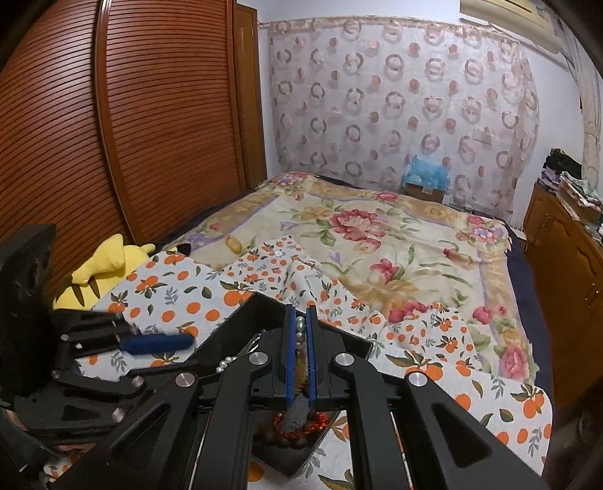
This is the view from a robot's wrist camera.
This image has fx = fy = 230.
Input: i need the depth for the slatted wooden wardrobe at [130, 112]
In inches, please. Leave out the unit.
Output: 23.3
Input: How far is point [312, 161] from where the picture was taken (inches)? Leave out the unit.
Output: 82.2
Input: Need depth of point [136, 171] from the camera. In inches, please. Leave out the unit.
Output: 28.1
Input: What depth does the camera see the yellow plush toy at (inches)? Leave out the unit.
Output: 19.6
